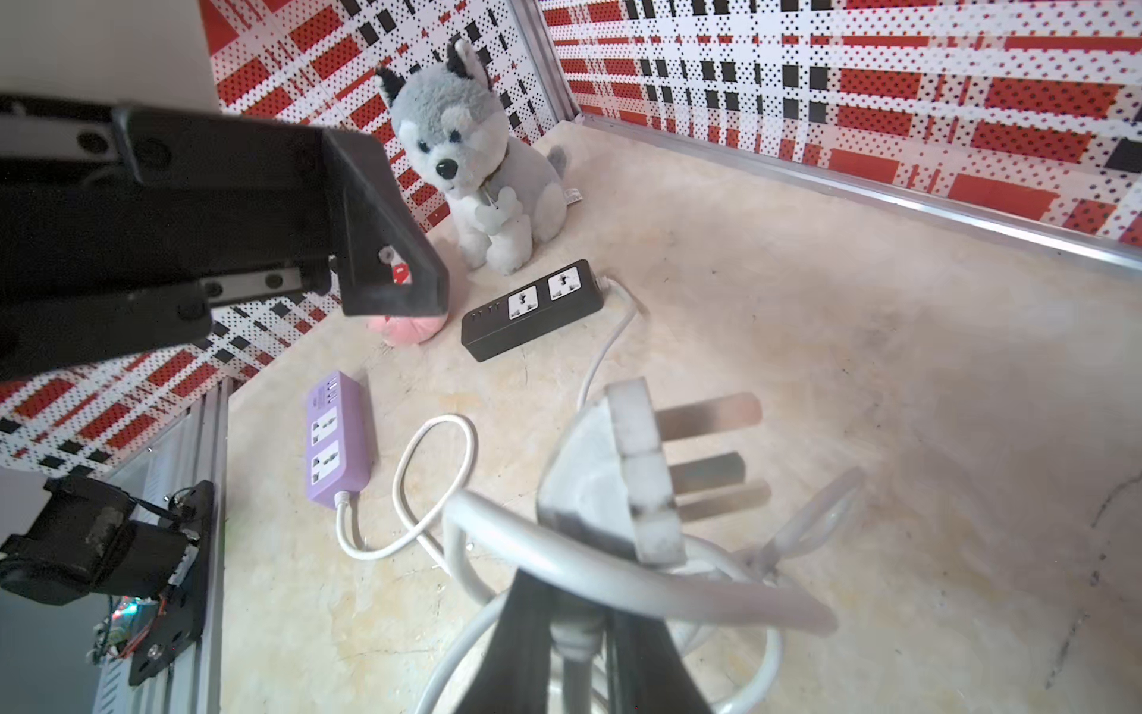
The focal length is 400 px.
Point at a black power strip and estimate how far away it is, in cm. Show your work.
Location: (561, 298)
Edges: (461, 341), (595, 282)
Size in the image = sqrt((595 - 461)^2 + (341 - 282)^2) = 146 px
True size ≈ 15.8 cm
Depth = focal length * true size / size in the image = 400 * 15.8 / 146 = 43.3 cm
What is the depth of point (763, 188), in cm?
44.0
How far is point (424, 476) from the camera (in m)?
0.397
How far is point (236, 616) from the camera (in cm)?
38.8
